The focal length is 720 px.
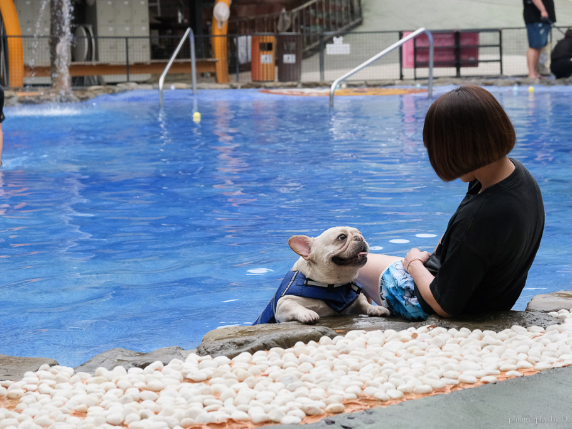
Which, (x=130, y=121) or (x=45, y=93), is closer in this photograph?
(x=130, y=121)

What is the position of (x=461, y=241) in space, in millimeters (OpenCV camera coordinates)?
(753, 116, 3067)

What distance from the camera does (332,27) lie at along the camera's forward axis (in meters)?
29.1

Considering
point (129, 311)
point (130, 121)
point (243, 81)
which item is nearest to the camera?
point (129, 311)

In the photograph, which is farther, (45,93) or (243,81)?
(243,81)

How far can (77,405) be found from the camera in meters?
2.63

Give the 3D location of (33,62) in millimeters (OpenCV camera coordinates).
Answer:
(-7394, -4451, 21120)

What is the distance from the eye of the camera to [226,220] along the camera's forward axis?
703cm

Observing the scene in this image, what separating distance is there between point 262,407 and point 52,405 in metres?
0.78

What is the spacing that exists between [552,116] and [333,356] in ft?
40.5

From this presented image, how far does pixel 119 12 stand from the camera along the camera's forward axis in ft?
74.2

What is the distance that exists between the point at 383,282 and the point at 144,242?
10.2 feet

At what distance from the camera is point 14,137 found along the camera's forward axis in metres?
13.2

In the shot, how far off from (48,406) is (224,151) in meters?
8.64

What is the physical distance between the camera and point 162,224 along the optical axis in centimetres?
693

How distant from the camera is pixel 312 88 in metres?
21.5

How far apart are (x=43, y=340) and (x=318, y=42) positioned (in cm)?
2468

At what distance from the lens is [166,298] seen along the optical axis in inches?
202

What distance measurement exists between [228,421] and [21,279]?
3534mm

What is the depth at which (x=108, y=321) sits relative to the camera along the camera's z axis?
4.73 m

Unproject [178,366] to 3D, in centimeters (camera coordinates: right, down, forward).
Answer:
(-45, 63, 299)

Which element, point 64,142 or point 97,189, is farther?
point 64,142

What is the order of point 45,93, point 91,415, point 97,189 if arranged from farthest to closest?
point 45,93 → point 97,189 → point 91,415
